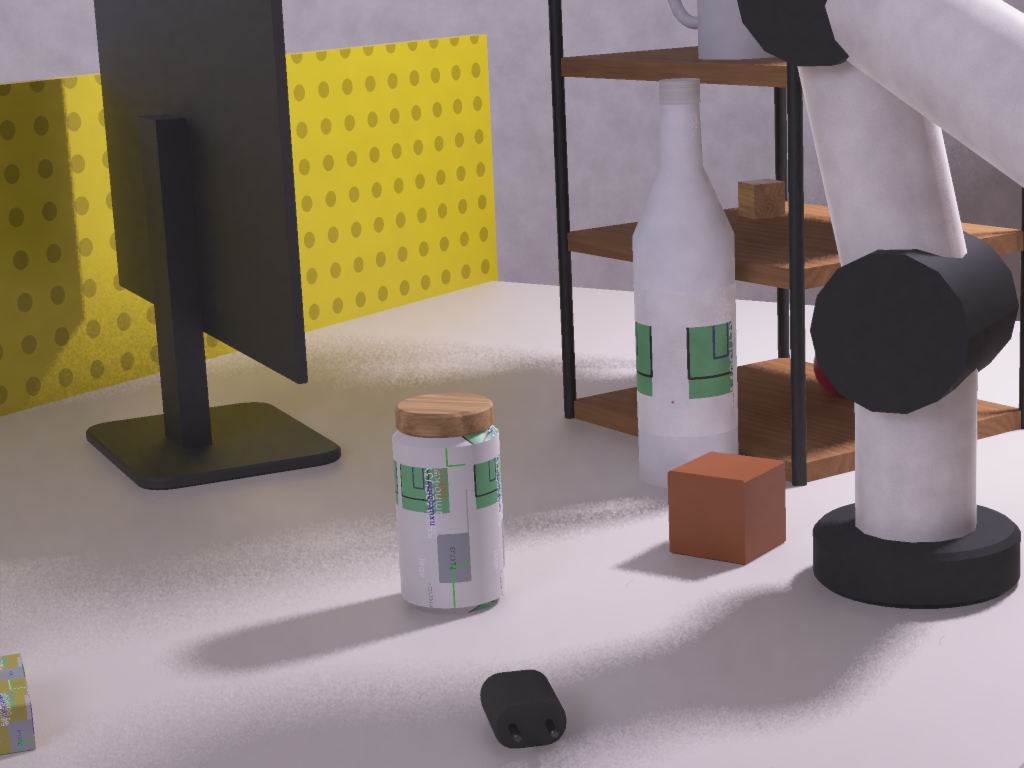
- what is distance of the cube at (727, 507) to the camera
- ~49.6 in
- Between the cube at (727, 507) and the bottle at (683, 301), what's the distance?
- ~8.2 in
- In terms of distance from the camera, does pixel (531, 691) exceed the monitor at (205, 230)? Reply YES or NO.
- NO
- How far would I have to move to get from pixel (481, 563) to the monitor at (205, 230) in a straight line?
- ~18.8 in
